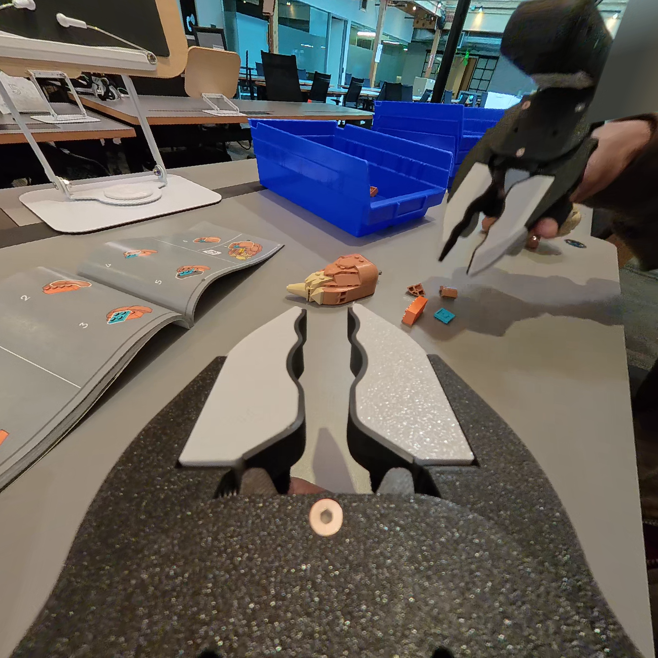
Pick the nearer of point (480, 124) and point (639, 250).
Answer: point (639, 250)
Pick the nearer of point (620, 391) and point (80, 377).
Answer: point (80, 377)
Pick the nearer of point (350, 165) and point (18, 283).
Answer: point (18, 283)
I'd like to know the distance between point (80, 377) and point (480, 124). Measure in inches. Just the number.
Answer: 37.7
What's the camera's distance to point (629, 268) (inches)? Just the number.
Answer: 96.1
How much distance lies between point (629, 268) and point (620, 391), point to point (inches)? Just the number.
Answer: 130.3
